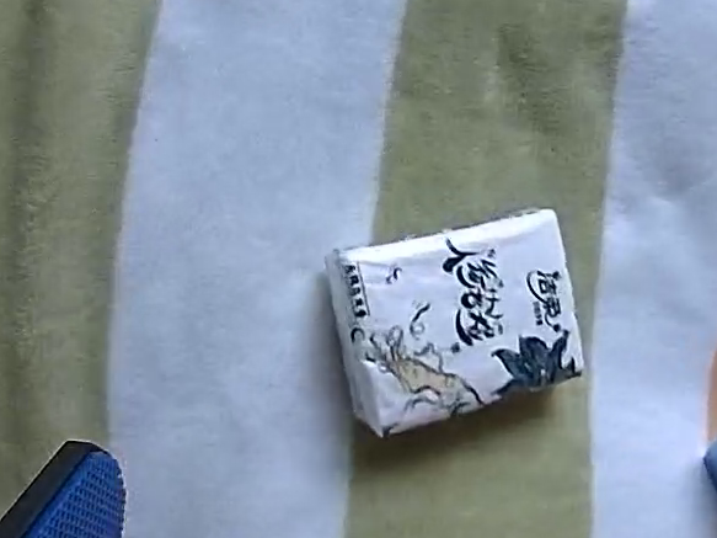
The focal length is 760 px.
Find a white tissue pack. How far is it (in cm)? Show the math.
Location: (454, 318)
Endpoints: (341, 347), (575, 300)
Apparent size = √((575 - 341)² + (347 - 300)²) = 239 px
True size ≈ 6.5 cm
Distance from the camera = focal length × true size / apparent size = 760 × 6.5 / 239 = 20.7 cm
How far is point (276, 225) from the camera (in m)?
0.20
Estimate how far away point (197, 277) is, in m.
0.20
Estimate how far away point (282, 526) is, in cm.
19.6
